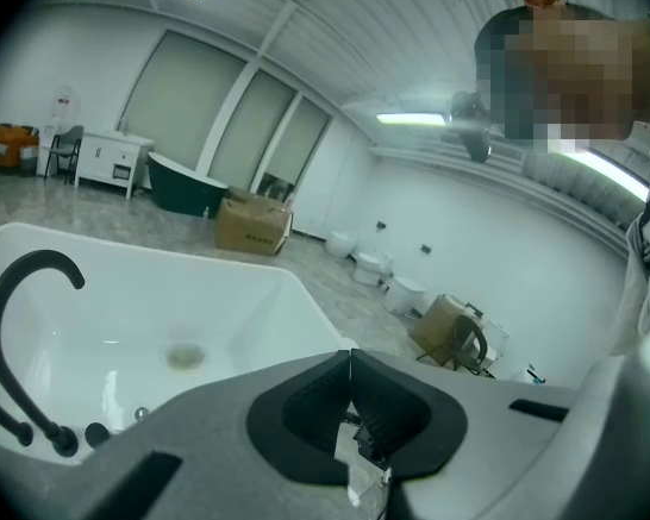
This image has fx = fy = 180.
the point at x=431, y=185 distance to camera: 2.99 meters
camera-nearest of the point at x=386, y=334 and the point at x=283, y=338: the point at x=283, y=338
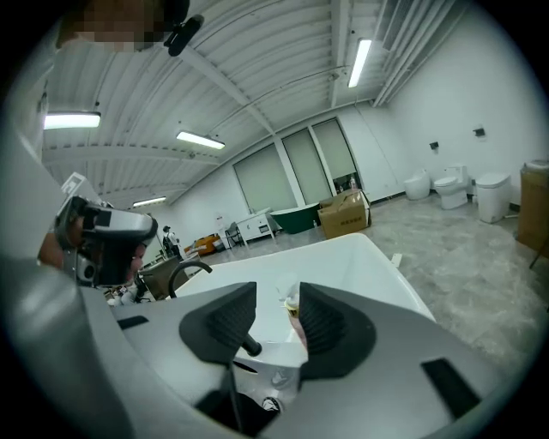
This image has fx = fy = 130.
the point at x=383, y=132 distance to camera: 2.55 meters
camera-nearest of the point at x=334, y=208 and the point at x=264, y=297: the point at x=264, y=297
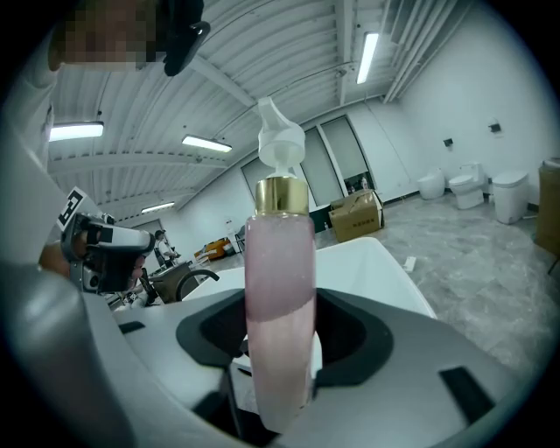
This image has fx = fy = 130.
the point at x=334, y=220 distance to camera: 2.12 meters
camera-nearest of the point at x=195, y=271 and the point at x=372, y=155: the point at x=195, y=271
